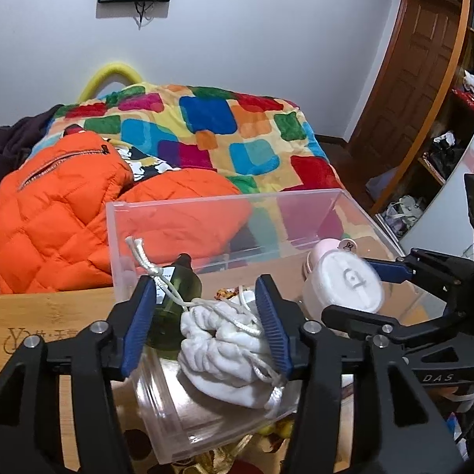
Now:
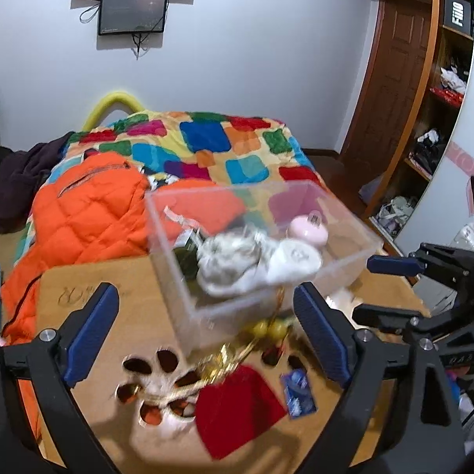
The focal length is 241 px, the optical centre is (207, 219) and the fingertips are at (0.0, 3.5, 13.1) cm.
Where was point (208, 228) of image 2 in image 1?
[201, 249]
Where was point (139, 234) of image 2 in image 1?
[105, 256]
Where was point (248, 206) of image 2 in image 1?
[255, 215]
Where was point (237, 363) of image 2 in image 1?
[232, 461]
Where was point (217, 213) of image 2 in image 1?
[214, 227]
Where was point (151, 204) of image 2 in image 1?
[113, 221]
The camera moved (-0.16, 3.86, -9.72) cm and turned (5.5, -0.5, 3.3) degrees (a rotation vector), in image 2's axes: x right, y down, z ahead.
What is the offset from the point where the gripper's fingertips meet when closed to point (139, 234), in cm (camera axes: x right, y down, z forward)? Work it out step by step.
In image 1: (105, 256)
Lens distortion: small
Corrected for the turn = (105, 256) rotated by (-5.5, 0.5, -3.3) degrees = (108, 286)
Disparity in y = 286 − 234 = 52 px
Pixels from centre = 286 − 219 = 67 px
Depth = (focal length × move down − pixels from centre × move ahead) / disparity = (241 × 3.86 − 67 × (-9.72)) / 52 = (930.26 − (-651.24)) / 52 = 1581.5 / 52 = 30.4 cm
Right of the camera ≈ -8.8 cm
Down from the camera ≈ 2.0 cm
From the fingertips = (right, down, depth) − fingertips = (-8.8, 2.0, 30.4) − (0.0, 3.5, 13.1) = (-8.8, -1.5, 17.3) cm
Would closing now pinch that exact spot? no
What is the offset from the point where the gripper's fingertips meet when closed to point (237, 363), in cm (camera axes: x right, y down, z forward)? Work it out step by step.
In image 1: (232, 461)
Lens distortion: too large to triangulate
Estimated depth ≈ 17.1 cm
Right of the camera ≈ 2.5 cm
Down from the camera ≈ 11.8 cm
From the fingertips = (right, down, depth) − fingertips = (2.5, 11.8, 17.1) − (0.0, 3.5, 13.1) = (2.5, 8.3, 4.0) cm
Would closing now pinch that exact spot? no
